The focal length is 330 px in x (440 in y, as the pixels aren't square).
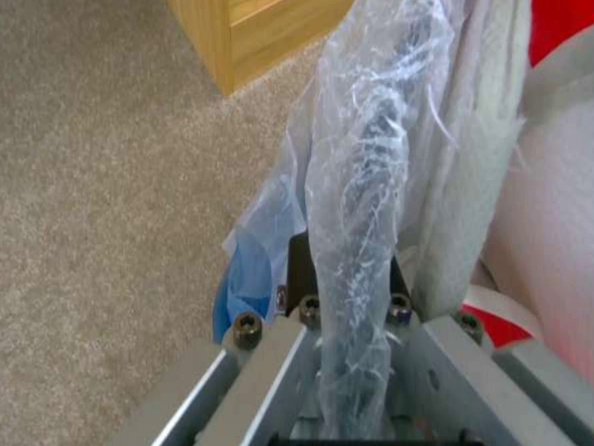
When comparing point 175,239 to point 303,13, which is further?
point 303,13

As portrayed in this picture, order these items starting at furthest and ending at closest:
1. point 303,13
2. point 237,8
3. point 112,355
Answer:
point 303,13
point 237,8
point 112,355

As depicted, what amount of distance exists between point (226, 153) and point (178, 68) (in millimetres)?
128

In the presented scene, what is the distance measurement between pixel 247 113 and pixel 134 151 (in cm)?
15.4

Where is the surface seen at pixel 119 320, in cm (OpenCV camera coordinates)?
(-19.5, 8.0, 36.0)

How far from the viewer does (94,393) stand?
33.5cm

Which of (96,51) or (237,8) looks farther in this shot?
(96,51)

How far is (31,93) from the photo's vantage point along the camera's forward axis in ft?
1.424

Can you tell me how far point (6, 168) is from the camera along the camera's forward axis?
0.397 meters

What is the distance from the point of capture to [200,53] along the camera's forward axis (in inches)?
18.82

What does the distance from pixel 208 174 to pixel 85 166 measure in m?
0.150

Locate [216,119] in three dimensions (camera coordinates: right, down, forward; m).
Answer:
(-0.112, -0.108, 0.457)

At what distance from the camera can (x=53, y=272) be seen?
1.203ft

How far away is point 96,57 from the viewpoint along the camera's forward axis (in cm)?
46.5

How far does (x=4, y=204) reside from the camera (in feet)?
1.256

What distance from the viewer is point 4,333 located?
341 mm

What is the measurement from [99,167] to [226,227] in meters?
0.170

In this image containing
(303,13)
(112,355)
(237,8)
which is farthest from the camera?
(303,13)

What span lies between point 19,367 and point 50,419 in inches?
2.08

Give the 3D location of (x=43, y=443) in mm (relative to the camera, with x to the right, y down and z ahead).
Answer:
(-247, 161, 317)

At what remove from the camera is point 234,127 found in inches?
17.98

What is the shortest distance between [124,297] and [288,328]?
34.0 centimetres
